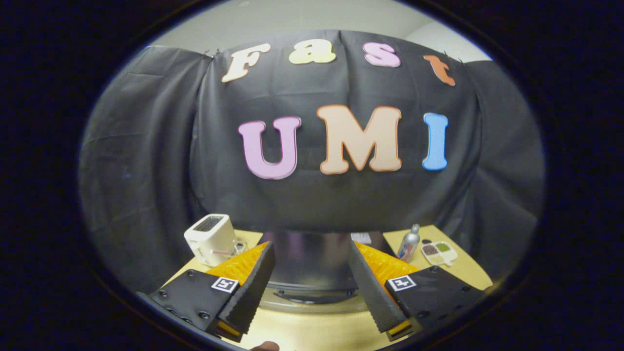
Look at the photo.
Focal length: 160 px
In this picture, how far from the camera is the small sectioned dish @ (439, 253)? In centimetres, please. 41.1cm
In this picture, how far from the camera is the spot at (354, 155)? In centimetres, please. 62.0cm
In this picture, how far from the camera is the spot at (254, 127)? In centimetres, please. 64.0cm
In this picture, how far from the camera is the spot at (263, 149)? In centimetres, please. 66.3cm
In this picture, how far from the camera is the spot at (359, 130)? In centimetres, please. 59.1cm
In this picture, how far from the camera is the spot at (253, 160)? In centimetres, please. 67.7cm
